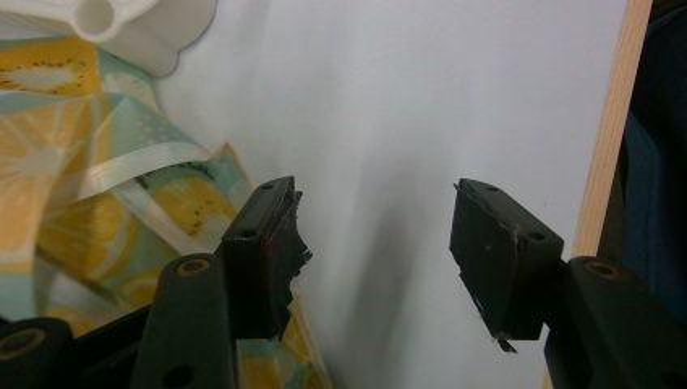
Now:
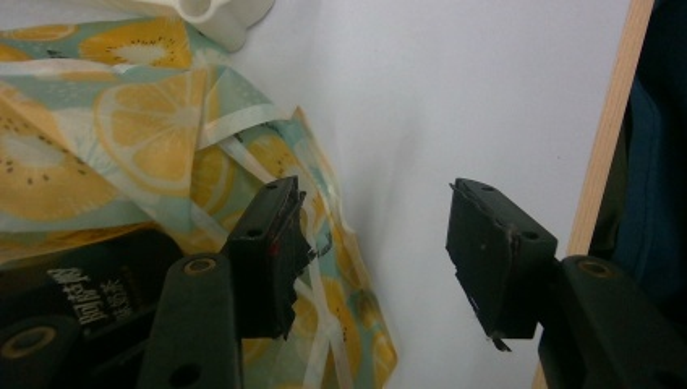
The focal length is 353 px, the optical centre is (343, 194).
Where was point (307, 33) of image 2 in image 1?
[249, 57]
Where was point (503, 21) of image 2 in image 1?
[475, 46]
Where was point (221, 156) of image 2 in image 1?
[118, 206]
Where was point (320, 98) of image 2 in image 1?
[263, 131]
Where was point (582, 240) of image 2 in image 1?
hidden
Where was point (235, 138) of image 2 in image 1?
[138, 183]
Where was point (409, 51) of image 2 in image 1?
[367, 78]
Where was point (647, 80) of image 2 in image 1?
[642, 115]
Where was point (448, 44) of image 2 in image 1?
[412, 71]
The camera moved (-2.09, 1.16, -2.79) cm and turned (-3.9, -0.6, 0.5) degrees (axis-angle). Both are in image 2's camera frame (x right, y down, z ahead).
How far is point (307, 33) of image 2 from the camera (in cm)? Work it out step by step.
In image 1: (249, 57)
Lens distortion: small
With the camera's turn undone = (249, 57) rotated by (3.9, 0.6, -0.5) degrees = (249, 30)
Shift in x = 249 - 307 = -58 px
Pixels from centre = 249 - 343 = -94 px
Depth = (focal length · move right - pixels from centre · move ahead) / shift = (353 · (-2.09) - (-94) · (-2.79)) / (-58) = (-737.77 - 262.26) / (-58) = -1000.03 / (-58) = 17.2 cm
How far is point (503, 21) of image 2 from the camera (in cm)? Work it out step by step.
In image 1: (475, 46)
Lens distortion: small
With the camera's turn undone = (475, 46) rotated by (3.9, 0.6, -0.5) degrees = (482, 15)
Shift in x = 482 - 503 = -21 px
Pixels from centre = 482 - 343 = 139 px
Depth = (focal length · move right - pixels from centre · move ahead) / shift = (353 · (-2.09) - 139 · (-2.79)) / (-21) = (-737.77 - (-387.81)) / (-21) = -349.96 / (-21) = 16.7 cm
